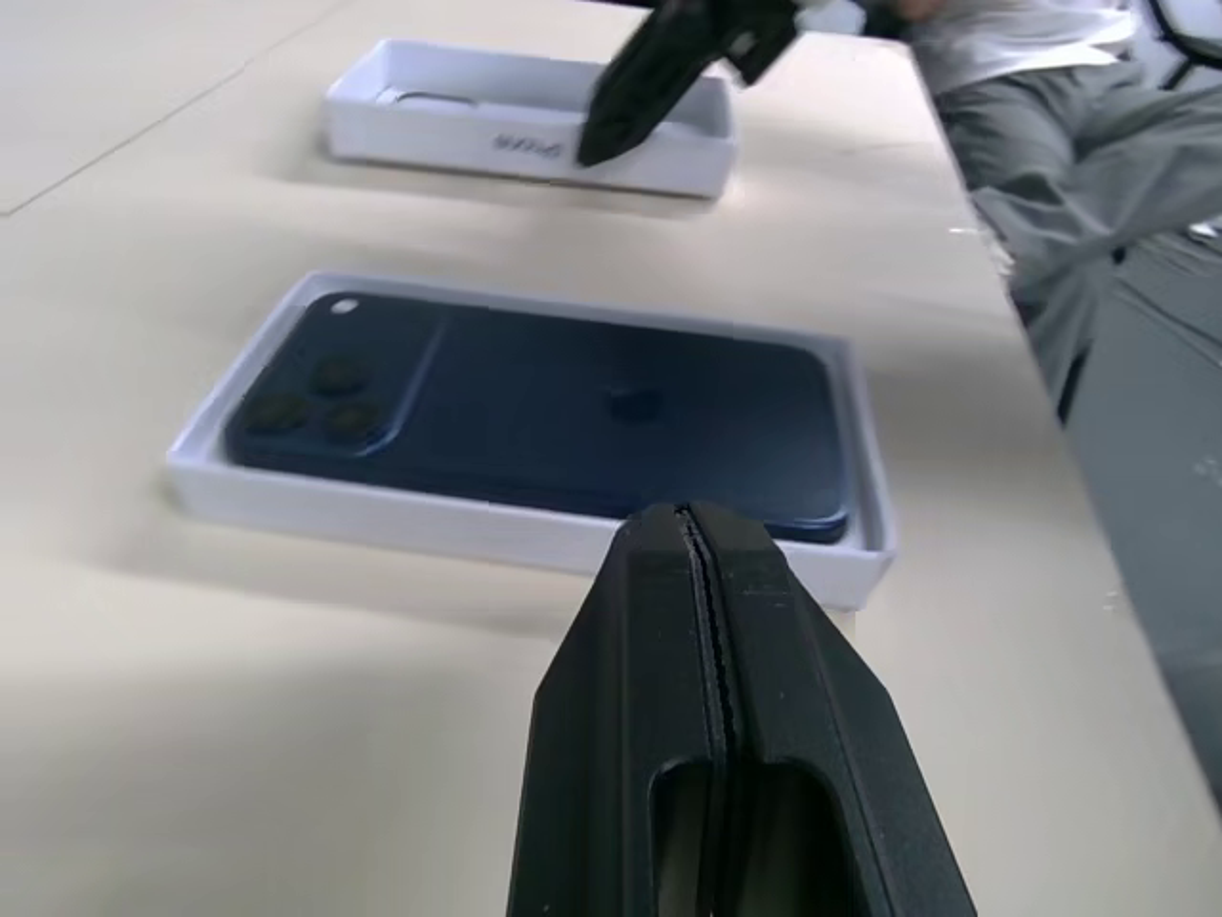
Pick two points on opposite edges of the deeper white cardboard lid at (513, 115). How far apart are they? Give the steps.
Actual size ≈ 17.7 cm
Edge pixels: (328, 95), (736, 140)
Size in the image = √((736 - 328)² + (140 - 95)²) = 410 px
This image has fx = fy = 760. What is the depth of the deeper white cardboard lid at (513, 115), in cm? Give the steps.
Distance = focal length · actual size / size in the image = 760 · 17.7 / 410 = 32.8 cm
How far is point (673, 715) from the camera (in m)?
0.06
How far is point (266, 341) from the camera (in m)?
0.21
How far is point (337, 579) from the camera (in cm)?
17.5
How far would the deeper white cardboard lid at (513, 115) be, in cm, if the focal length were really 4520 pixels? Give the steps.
Distance = focal length · actual size / size in the image = 4520 · 17.7 / 410 = 195.1 cm
